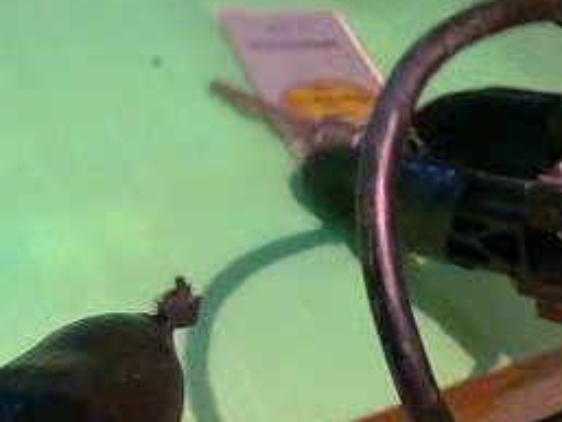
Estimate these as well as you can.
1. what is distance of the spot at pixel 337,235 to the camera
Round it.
11 inches
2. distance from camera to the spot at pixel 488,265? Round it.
9 inches
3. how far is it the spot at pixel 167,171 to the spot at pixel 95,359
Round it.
7 inches
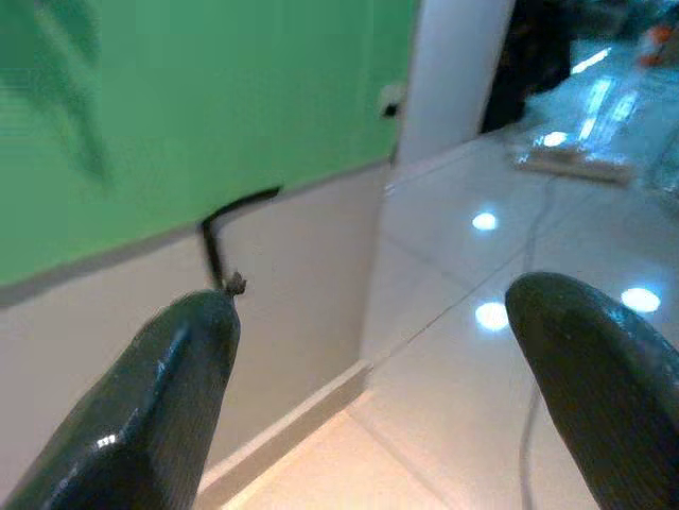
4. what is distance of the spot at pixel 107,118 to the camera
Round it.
12 inches
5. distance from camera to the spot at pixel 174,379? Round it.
3 inches
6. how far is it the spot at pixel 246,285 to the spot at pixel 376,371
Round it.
21 inches
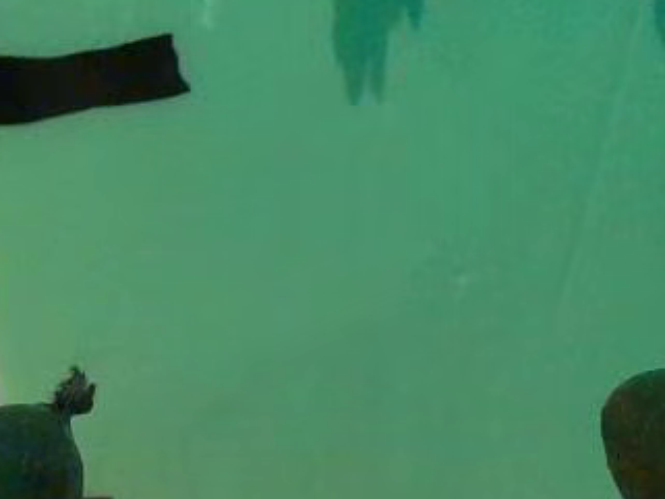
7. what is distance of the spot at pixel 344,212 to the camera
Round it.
9 inches
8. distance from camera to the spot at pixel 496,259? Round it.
10 inches
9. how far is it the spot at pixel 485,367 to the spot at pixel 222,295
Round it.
3 inches
